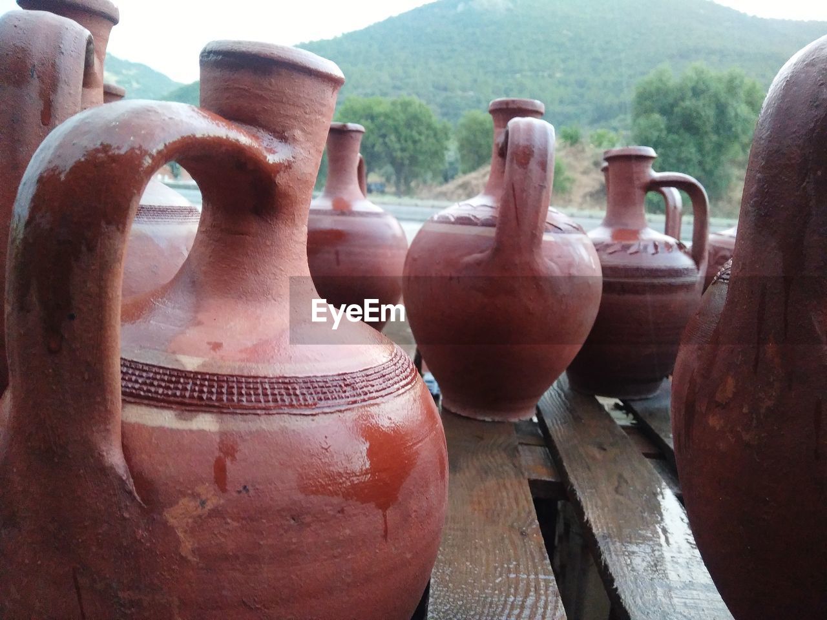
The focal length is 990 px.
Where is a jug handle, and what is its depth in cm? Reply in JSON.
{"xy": [92, 259], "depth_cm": 47.4}
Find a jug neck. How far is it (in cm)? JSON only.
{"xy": [289, 130], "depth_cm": 54.9}
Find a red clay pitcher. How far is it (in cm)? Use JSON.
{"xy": [502, 283], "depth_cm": 88.4}
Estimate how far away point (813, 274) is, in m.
0.517
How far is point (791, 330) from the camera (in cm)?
52.1
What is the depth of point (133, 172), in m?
0.477
